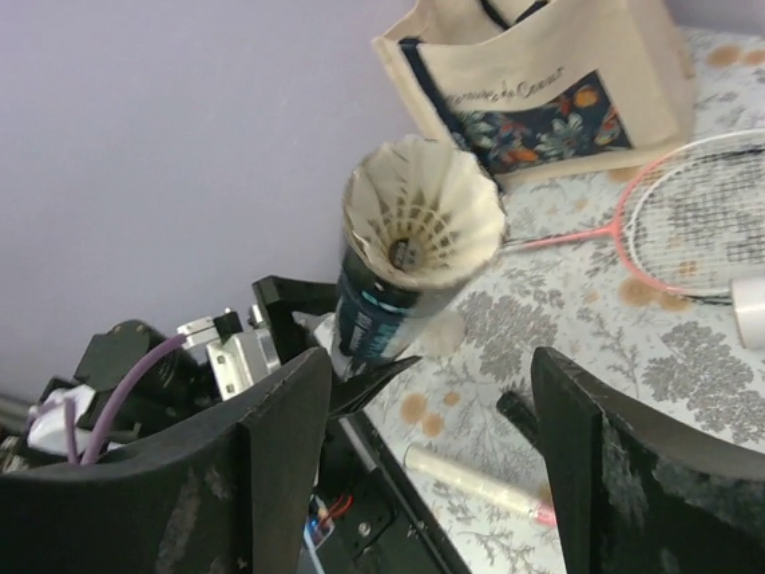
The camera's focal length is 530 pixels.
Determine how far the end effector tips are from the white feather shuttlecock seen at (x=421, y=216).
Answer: It's 4.1 in.
